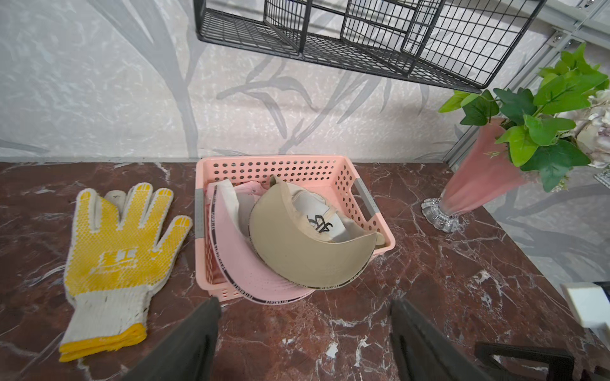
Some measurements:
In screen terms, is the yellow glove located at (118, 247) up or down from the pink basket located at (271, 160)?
down
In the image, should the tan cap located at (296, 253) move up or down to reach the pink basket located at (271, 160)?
up
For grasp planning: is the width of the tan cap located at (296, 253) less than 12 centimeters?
nope
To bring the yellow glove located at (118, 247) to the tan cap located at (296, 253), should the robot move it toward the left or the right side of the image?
right
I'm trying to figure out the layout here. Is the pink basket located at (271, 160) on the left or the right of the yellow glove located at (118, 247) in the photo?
right
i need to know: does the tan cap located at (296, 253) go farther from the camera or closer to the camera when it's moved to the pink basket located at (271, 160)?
farther
